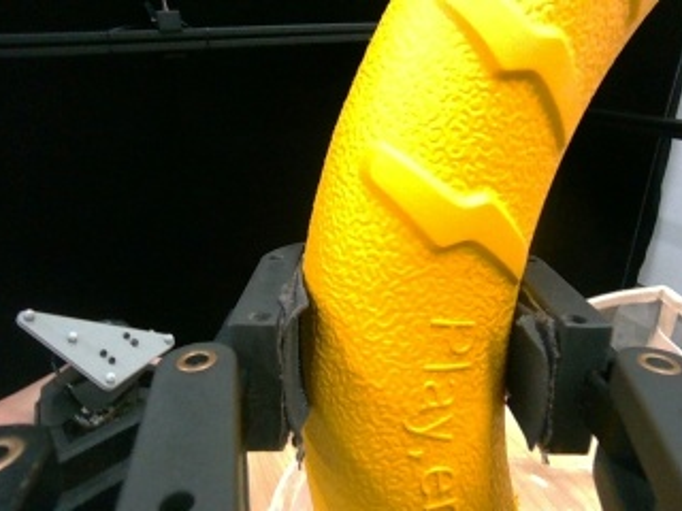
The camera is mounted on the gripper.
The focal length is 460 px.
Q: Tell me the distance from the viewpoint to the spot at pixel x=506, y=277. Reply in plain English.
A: The spot at pixel x=506, y=277 sits about 7.8 centimeters away.
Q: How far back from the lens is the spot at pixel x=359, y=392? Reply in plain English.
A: 8.1 centimeters.
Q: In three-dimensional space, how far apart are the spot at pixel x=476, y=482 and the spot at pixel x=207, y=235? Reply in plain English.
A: It comes to 113.4 centimeters.
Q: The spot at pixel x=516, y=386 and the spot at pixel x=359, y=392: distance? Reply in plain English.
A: Just about 2.9 centimeters.
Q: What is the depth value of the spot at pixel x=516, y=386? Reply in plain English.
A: Estimated at 8.4 centimeters.
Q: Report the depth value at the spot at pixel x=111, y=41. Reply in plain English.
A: Around 90.6 centimeters.
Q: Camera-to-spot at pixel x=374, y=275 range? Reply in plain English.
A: That's 7.7 centimeters.
